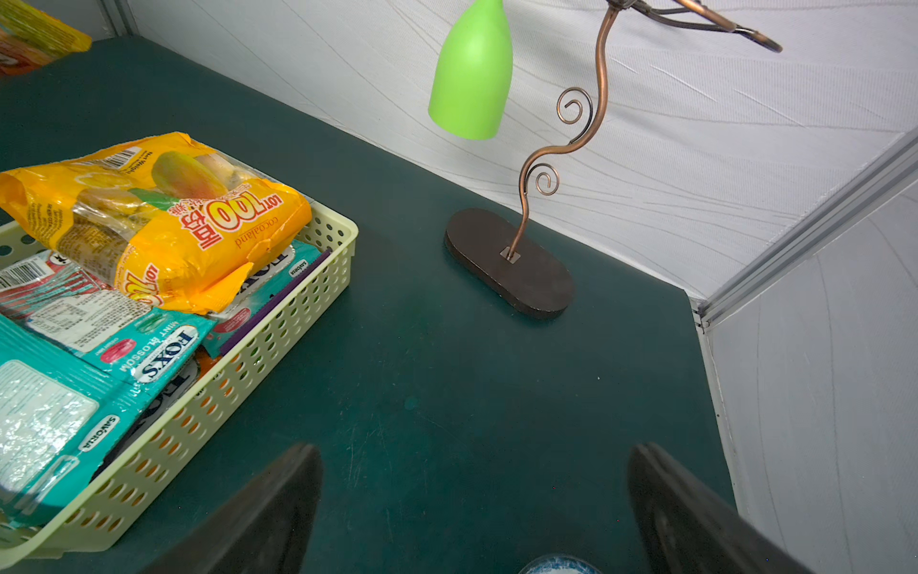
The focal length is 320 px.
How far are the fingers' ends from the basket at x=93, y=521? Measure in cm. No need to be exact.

27 centimeters

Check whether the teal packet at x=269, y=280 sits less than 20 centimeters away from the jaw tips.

Nope

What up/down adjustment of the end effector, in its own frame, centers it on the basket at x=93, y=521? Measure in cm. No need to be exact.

12 centimeters down

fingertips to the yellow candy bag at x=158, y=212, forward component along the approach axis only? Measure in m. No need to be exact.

0.18 meters

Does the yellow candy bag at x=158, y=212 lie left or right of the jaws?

Left

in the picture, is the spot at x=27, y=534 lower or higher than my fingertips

Lower

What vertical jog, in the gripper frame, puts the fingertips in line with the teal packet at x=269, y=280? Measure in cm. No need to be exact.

6 centimeters down

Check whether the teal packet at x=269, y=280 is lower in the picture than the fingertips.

Nope

